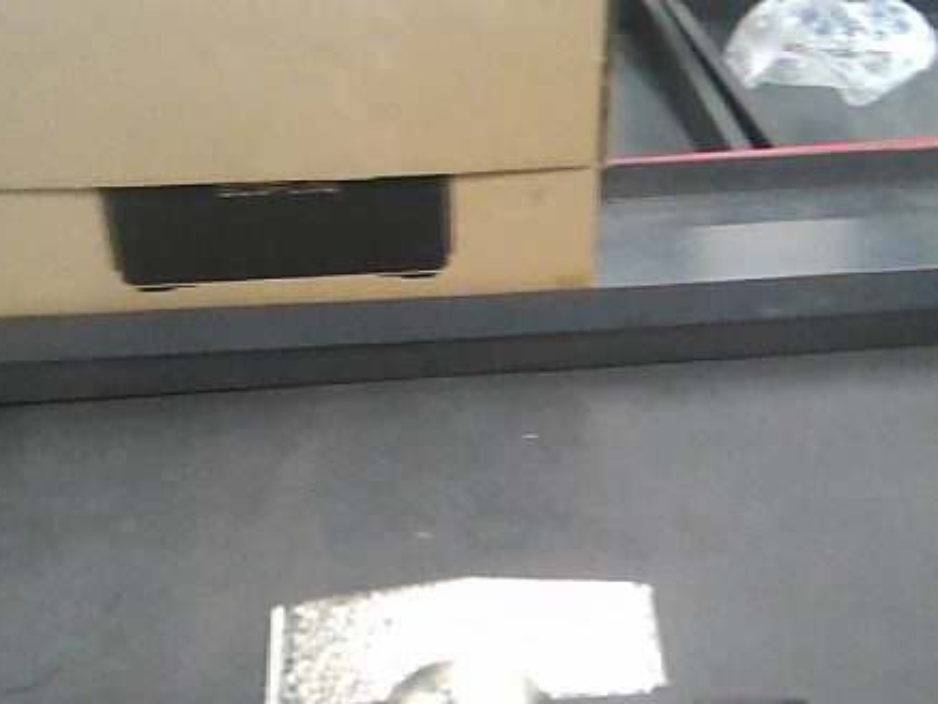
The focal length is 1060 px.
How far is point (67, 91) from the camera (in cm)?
68.5
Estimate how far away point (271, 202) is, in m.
0.745
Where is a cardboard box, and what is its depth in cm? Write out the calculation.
Pixel: (39, 252)
Edge pixels: (265, 190), (269, 301)
Span in pixels = √((269 − 265)² + (301 − 190)²) = 111 px
True span ≈ 8.5 cm
Depth = focal length × true span / span in pixels = 1060 × 8.5 / 111 = 81.2 cm
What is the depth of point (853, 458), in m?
0.774
